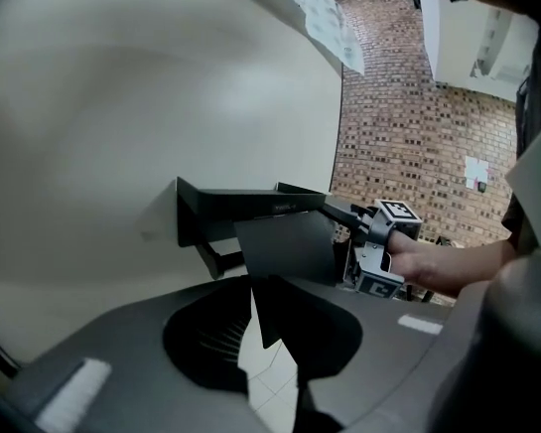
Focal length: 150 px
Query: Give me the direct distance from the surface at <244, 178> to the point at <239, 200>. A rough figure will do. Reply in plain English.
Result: From the surface at <244, 178> to the point at <239, 200> it is 119mm.
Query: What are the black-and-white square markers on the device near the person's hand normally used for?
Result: Such markers are normally used to help a camera system track the position and orientation of an object.
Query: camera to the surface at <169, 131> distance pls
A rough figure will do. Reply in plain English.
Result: From where the picture was taken, the surface at <169, 131> is about 133mm away.
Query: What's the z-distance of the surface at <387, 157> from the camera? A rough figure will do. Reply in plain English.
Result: The distance from the camera to the surface at <387, 157> comes out to 1568mm.
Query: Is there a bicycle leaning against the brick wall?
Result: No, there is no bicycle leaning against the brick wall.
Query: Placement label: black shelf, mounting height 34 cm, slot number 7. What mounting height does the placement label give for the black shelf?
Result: The placement label gives a mounting height of 34 cm.
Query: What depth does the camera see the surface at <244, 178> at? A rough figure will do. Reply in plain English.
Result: The camera is separated from the surface at <244, 178> by 222mm.
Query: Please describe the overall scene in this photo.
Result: The photo shows a wide-angle indoor view with a plain pale wall on the left and a brick wall on the right. A black shelf-like object is mounted near the centre, with dark gripper parts in the foreground. A person's arm extends from the right towards a device bearing black-and-white square markers.
